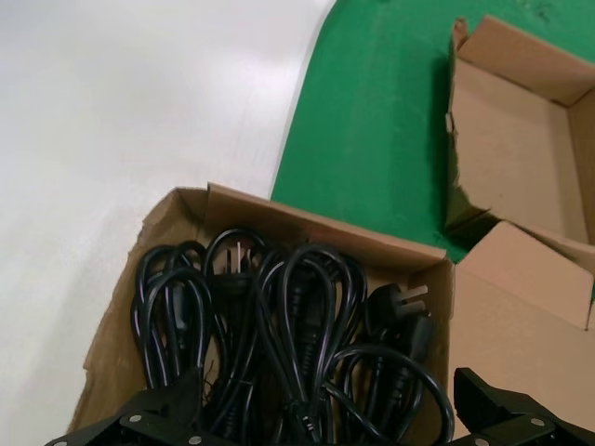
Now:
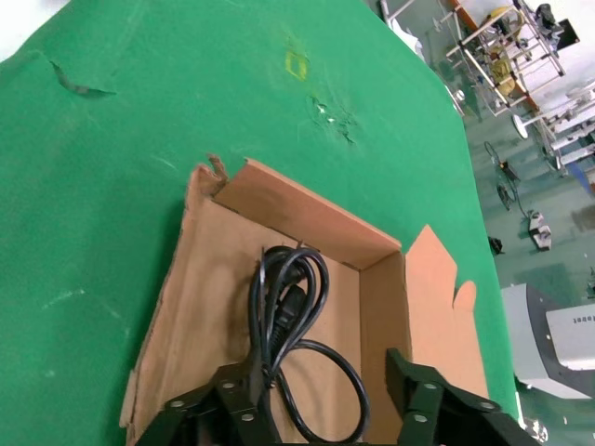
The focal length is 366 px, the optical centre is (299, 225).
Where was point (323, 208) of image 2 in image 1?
[537, 46]
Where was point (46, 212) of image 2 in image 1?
[377, 60]
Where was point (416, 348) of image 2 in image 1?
out of view
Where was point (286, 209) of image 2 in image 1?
[508, 53]
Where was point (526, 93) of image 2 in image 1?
out of view
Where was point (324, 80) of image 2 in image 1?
out of view
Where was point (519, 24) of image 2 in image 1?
out of view
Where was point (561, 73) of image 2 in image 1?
out of view
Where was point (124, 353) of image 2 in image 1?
[426, 128]
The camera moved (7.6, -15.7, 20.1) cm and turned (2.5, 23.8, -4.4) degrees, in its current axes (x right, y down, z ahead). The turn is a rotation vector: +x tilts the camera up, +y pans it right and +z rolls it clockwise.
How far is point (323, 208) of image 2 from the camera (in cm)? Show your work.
Match in image 1: (537, 46)
Lens distortion: small
Corrected for the turn = (537, 46) rotated by (-2.5, -23.8, 4.4) degrees = (366, 101)
Parallax in y = 101 − 208 = -107 px
Pixels from centre = 101 − 225 = -124 px
Depth = (focal length × move down − pixels from centre × move ahead) ÷ parallax = (366 × (-15.7) − (-124) × 20.1) ÷ (-107) = (-5746.2 − (-2492.4)) ÷ (-107) = -3253.8 ÷ (-107) = 30.4 cm
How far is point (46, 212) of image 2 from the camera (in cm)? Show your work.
Match in image 1: (377, 60)
Lens distortion: small
Corrected for the turn = (377, 60) rotated by (-2.5, -23.8, 4.4) degrees = (235, 81)
Parallax in x = 235 − 46 = 189 px
Pixels from centre = 235 − 299 = -64 px
Depth = (focal length × move right − pixels from centre × move ahead) ÷ parallax = (366 × 7.6 − (-64) × 20.1) ÷ 189 = (2781.6 − (-1286.4)) ÷ 189 = 4068 ÷ 189 = 21.5 cm
